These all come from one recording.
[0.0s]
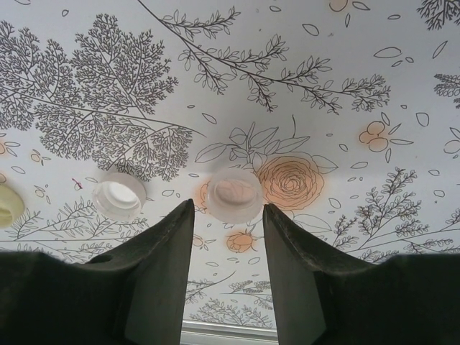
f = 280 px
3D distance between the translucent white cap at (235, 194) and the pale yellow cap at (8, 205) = 0.156 m.
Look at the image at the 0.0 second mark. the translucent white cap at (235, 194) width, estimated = 0.033 m.
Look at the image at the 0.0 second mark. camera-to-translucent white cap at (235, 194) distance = 0.173 m.
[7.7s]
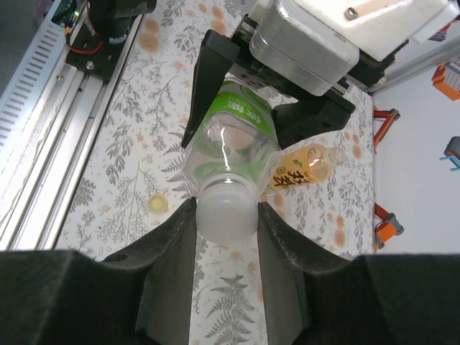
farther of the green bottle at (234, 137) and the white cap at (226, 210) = The green bottle.
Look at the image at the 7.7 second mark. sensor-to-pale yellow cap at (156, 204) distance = 0.476 m.
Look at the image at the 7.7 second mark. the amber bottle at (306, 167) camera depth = 0.442 m.
